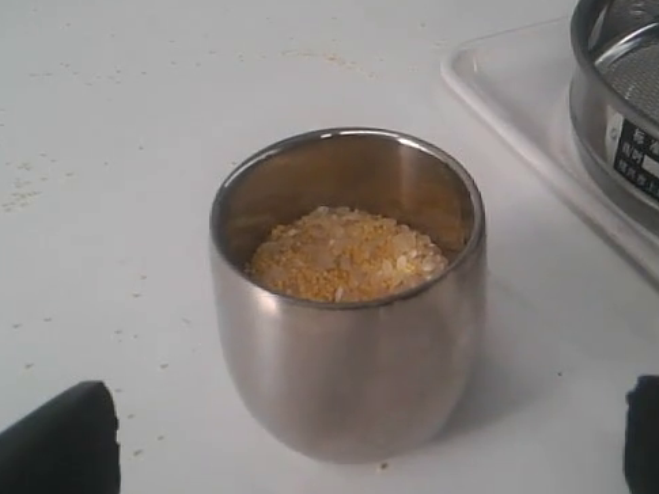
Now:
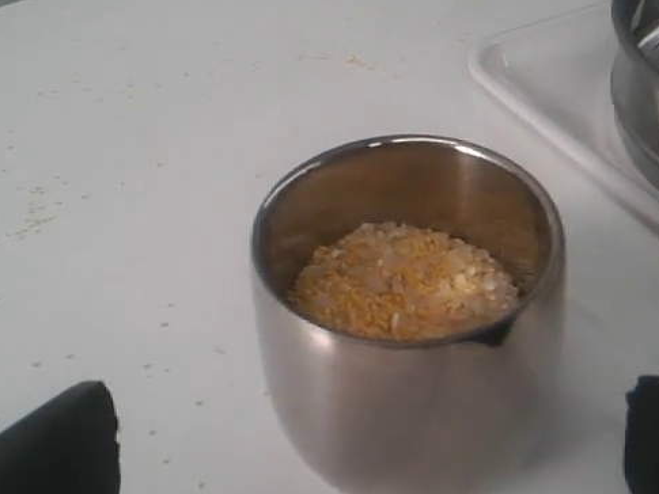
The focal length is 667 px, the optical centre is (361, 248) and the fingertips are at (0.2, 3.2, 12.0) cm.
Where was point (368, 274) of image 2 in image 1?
[319, 252]
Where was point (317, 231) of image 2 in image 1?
[277, 212]
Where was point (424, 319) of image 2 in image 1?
[365, 293]
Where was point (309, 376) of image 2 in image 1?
[257, 337]
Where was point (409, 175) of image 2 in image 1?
[358, 165]
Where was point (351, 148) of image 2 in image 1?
[305, 138]
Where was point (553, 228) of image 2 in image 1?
[477, 212]
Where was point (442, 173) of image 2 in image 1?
[387, 163]
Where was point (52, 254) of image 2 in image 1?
[35, 226]
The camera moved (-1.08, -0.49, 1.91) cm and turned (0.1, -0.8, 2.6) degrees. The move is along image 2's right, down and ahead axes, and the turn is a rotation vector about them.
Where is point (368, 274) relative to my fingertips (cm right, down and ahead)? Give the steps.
In image 1: (319, 252)
Lens distortion: small
Without the rotation = (319, 252) rotated by (-0.1, 0.8, -2.6) degrees = (329, 255)
Parallax in x = 329 - 368 = -39 px
Pixels from centre = 329 - 361 = -32 px
Depth = (focal length * move right - pixels from centre * move ahead) / parallax = (667 * (-1.08) - (-32) * 1.91) / (-39) = (-720.36 - (-61.12)) / (-39) = -659.24 / (-39) = 16.9 cm
Right of the camera = (x - centre x) * depth / focal length = (368 - 361) * 16.9 / 667 = 0.2 cm
Down from the camera = (y - centre y) * depth / focal length = (274 - 248) * 16.9 / 667 = 0.7 cm
Offset = (right, down, depth) - fingertips = (0.2, 0.7, 16.9) - (0.2, 3.2, 12.0) = (0.0, -2.5, 4.9) cm
Between the fingers? no
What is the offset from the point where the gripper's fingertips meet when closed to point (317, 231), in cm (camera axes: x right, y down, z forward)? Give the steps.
In image 1: (277, 212)
Lens distortion: small
Without the rotation = (277, 212) rotated by (-0.1, 0.8, -2.6) degrees = (285, 217)
Parallax in x = 285 - 317 = -32 px
Pixels from centre = 285 - 361 = -76 px
Depth = (focal length * move right - pixels from centre * move ahead) / parallax = (667 * (-1.08) - (-76) * 1.91) / (-32) = (-720.36 - (-145.16)) / (-32) = -575.2 / (-32) = 18.0 cm
Right of the camera = (x - centre x) * depth / focal length = (317 - 361) * 18.0 / 667 = -1.2 cm
Down from the camera = (y - centre y) * depth / focal length = (231 - 248) * 18.0 / 667 = -0.5 cm
Offset = (right, down, depth) - fingertips = (-1.2, -0.5, 18.0) - (0.2, 3.2, 12.0) = (-1.4, -3.7, 6.0) cm
Between the fingers? no
